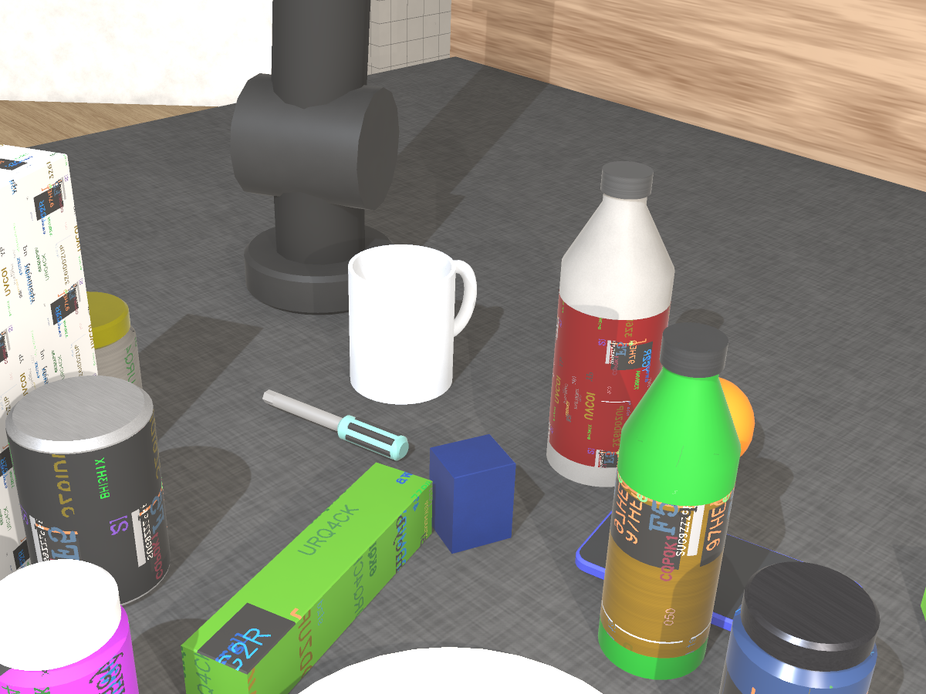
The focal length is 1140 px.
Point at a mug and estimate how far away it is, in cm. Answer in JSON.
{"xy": [405, 321], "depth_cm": 78.5}
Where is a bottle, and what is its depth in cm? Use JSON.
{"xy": [670, 511], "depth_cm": 53.5}
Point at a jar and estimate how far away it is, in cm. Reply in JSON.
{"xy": [802, 634], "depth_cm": 46.2}
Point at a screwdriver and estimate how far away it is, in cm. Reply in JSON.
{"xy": [346, 427], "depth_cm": 76.1}
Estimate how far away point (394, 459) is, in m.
0.747
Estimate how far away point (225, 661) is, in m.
0.532
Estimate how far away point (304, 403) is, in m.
0.787
